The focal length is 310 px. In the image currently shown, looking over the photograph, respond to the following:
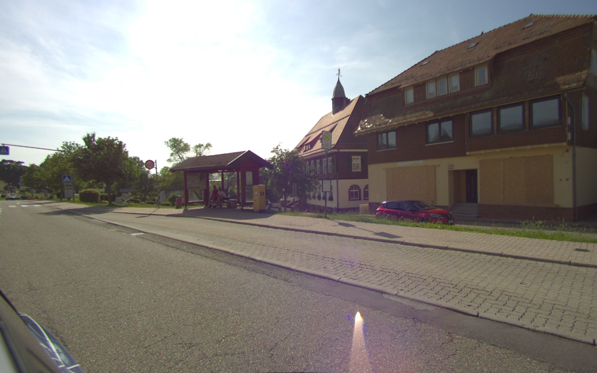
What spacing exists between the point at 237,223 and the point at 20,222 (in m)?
10.9

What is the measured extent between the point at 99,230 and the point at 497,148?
68.2ft

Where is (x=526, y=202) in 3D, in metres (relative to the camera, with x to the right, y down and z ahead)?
(13.28, 0.96, 17.70)

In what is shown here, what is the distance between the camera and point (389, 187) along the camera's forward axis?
2577cm

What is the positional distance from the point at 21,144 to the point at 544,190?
44.8 meters

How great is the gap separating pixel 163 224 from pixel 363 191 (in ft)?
101

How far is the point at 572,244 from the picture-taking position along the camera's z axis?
647cm

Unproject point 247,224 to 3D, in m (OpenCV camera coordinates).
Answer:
(-1.71, 1.43, 11.58)

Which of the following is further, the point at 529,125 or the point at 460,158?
the point at 460,158

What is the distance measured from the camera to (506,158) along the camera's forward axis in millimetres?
18567

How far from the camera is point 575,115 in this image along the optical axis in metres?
16.1

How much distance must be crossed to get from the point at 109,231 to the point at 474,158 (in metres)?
20.7

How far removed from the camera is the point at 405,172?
24404 millimetres

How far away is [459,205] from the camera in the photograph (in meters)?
21.7

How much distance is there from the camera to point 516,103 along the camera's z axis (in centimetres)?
1754

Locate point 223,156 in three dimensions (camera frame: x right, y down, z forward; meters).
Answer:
(-3.98, -1.58, 17.49)

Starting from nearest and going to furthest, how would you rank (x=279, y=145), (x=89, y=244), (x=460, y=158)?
(x=89, y=244) → (x=460, y=158) → (x=279, y=145)

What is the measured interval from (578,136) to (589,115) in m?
2.86

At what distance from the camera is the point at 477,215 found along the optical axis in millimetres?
19939

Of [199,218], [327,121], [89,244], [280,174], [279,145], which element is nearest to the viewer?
[89,244]

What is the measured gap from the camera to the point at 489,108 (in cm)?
1873

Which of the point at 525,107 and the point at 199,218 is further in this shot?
the point at 525,107
